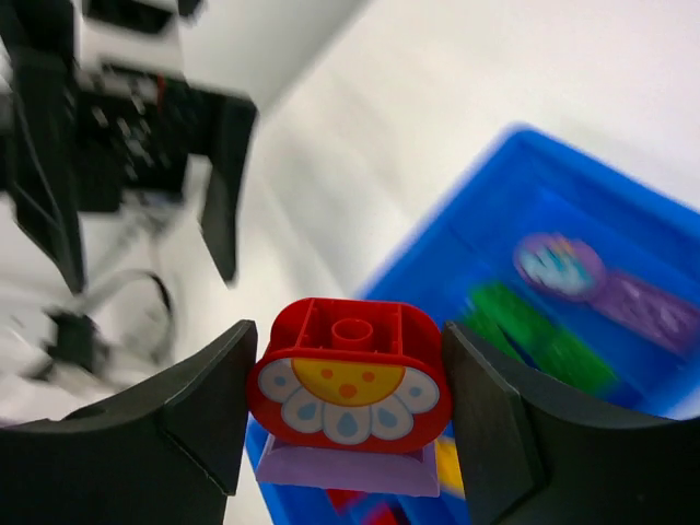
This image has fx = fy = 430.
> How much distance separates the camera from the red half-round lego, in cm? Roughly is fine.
12
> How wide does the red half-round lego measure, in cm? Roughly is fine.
6
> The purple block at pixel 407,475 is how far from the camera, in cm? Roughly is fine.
14
